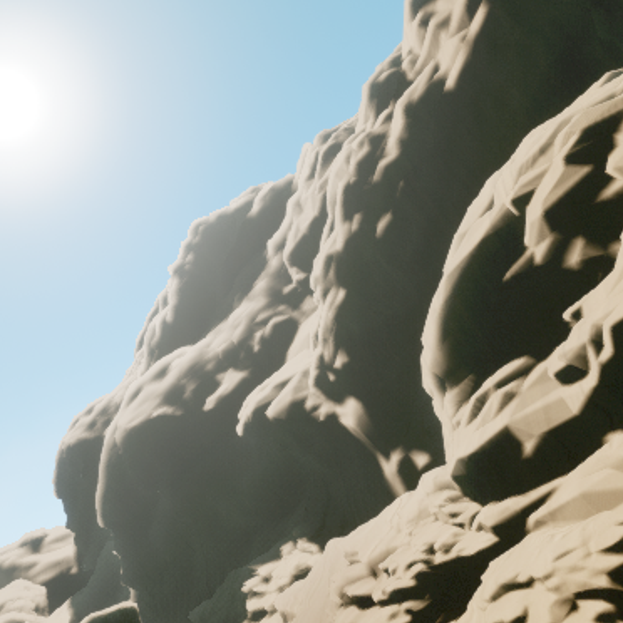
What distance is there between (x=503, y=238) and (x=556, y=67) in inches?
796

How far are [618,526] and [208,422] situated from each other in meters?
50.4

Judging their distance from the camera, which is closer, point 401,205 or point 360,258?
point 401,205

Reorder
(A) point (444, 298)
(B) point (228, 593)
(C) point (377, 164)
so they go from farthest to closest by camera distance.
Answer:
(B) point (228, 593) → (C) point (377, 164) → (A) point (444, 298)

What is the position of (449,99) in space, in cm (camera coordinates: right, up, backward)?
(888, 1387, -3554)

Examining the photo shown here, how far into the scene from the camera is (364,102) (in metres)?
45.6

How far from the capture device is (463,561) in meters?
18.2

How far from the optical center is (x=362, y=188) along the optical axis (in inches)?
1639

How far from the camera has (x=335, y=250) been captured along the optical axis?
142ft

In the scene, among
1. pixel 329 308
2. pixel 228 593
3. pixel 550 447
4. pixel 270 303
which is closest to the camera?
pixel 550 447

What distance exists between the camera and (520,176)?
61.6ft

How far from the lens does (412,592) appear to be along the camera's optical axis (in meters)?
18.5

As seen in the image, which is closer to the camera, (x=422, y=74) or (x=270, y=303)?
(x=422, y=74)

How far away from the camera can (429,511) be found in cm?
2156

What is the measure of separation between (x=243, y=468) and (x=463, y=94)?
38542 millimetres

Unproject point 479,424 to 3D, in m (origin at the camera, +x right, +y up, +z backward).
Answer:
(5.81, -3.94, -19.38)

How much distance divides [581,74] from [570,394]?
2542 cm

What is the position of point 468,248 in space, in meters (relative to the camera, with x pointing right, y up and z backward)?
(5.74, 2.36, -20.42)

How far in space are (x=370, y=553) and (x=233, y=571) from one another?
32304 mm

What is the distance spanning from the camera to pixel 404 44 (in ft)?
144

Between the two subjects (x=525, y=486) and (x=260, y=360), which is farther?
(x=260, y=360)

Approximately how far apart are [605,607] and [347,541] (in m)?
13.0

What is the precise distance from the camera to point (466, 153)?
35216mm
